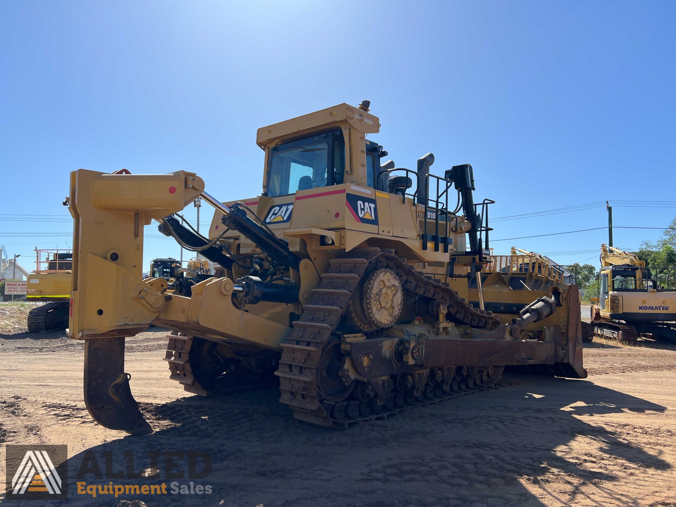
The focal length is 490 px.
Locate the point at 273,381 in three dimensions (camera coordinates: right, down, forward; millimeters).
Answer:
(-1032, 2038, 7816)

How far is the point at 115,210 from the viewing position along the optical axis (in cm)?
469

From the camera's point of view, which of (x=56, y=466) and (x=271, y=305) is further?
(x=271, y=305)

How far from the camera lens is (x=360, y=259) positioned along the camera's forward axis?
563 cm

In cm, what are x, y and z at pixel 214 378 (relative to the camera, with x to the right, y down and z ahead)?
(-179, 181, 711)

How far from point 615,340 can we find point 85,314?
17439mm

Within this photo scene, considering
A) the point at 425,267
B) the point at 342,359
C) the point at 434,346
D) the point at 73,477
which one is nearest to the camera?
the point at 73,477

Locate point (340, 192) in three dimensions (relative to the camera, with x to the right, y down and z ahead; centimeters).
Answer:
(3, -73, 585)

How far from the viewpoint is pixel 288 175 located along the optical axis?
23.7 ft

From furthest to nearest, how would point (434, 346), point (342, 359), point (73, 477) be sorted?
point (434, 346), point (342, 359), point (73, 477)

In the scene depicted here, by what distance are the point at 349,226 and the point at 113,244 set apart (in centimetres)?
253

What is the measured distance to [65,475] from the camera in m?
4.23

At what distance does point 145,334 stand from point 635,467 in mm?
16277

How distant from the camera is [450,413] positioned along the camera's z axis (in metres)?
6.53

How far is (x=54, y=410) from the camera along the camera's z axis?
6297 millimetres

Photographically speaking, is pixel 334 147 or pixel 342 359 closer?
pixel 342 359

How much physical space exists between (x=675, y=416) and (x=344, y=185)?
18.0 ft

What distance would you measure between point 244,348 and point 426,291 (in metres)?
2.60

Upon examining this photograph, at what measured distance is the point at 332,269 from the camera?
5.82 metres

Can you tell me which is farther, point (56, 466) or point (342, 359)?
point (342, 359)

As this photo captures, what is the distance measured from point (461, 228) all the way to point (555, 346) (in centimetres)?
277

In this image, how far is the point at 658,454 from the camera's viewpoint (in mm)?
5127

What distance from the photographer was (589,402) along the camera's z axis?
7579mm
